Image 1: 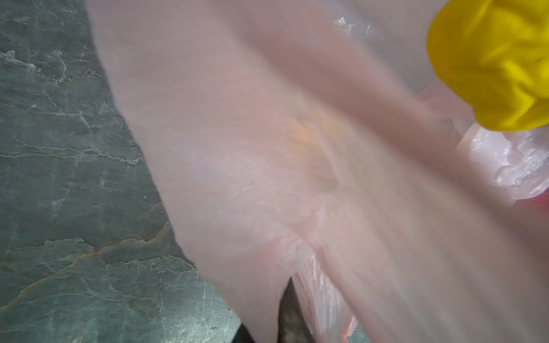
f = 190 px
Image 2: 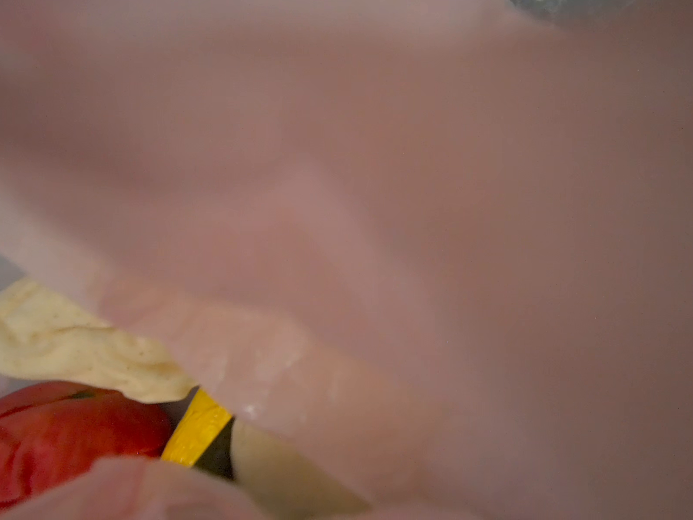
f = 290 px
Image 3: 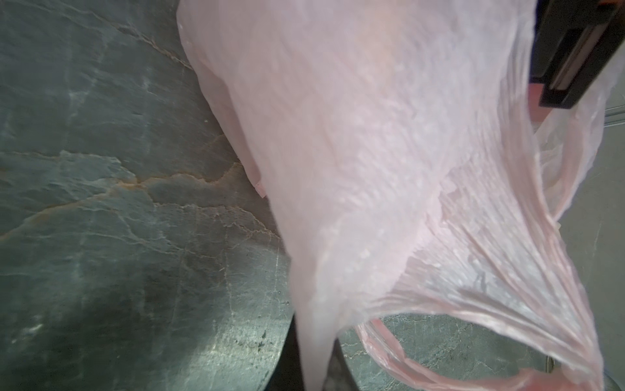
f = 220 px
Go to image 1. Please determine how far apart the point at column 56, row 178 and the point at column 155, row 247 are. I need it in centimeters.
8.2
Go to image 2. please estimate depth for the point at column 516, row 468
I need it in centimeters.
11.1
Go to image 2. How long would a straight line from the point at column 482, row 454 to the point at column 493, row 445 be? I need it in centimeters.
4.6
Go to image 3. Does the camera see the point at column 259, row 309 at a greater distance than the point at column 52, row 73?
Yes.
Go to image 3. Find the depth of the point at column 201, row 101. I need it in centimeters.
12.3
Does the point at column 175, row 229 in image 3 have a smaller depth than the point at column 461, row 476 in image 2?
No.
